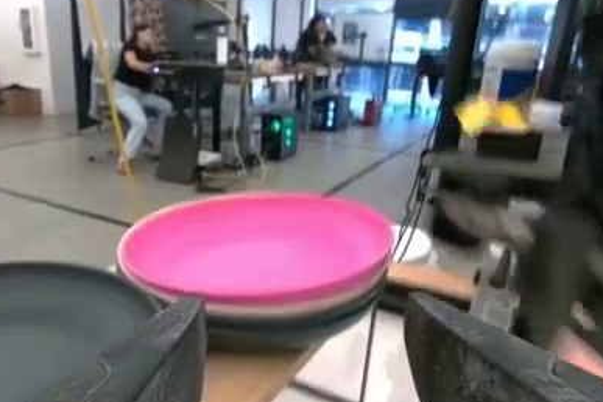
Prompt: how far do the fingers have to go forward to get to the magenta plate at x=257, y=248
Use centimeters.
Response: about 28.7 cm

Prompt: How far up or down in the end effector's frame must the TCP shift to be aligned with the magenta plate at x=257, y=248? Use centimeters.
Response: down by 9.4 cm

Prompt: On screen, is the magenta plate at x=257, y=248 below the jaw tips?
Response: no

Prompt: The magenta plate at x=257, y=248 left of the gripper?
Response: yes

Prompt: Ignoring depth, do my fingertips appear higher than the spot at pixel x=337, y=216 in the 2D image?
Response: no

